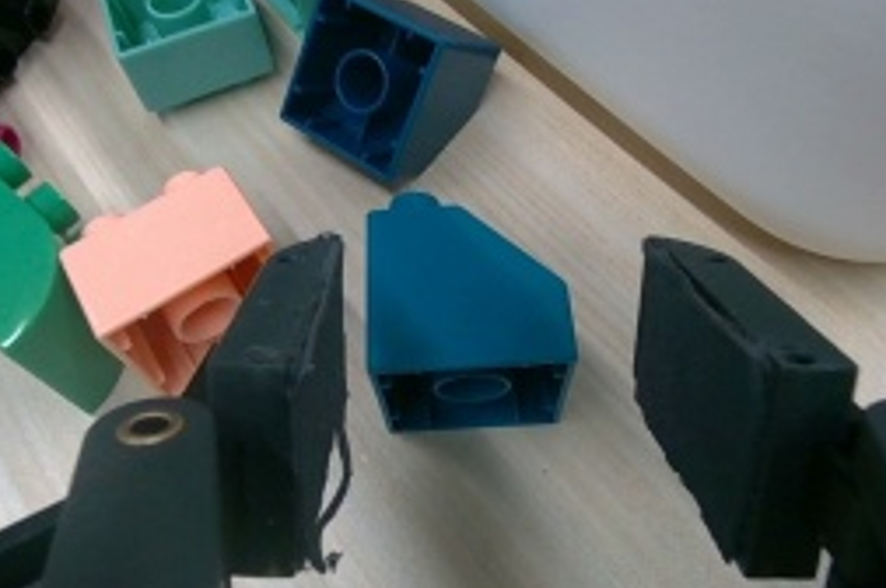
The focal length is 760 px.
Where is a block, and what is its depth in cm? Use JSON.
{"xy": [471, 337], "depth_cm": 9.6}
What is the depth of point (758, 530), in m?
0.073
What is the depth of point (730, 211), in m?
0.159
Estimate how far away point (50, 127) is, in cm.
18.2
